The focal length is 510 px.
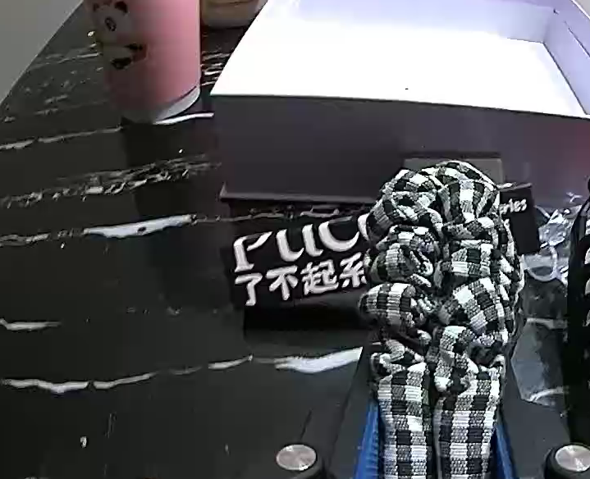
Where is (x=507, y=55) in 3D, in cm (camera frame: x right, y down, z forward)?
(16.1, -14.7, 35.2)

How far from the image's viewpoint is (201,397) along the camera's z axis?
18.0 centimetres

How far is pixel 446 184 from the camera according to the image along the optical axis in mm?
110

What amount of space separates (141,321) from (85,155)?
141 mm

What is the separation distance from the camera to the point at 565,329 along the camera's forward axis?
0.598 feet

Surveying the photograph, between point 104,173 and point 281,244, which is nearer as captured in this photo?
point 281,244

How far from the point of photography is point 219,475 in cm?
15.8

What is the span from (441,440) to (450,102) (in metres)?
0.153

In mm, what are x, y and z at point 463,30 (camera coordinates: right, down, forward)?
(134, -177, 379)

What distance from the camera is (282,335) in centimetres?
19.6

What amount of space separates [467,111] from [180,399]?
16.4 cm

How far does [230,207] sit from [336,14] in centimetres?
22.7

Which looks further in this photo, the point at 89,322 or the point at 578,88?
the point at 578,88

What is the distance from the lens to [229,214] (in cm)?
24.7

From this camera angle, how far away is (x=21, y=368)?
192 millimetres

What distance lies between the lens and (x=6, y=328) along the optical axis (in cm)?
20.7

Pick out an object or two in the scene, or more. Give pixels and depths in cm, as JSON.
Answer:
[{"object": "black printed box", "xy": [291, 267], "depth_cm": 18.5}, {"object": "black marble table", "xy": [63, 333], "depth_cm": 20.4}, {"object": "black-and-white checked fabric hair clip", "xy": [444, 285], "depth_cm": 10.0}]

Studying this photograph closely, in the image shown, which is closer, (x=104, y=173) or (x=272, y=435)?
(x=272, y=435)
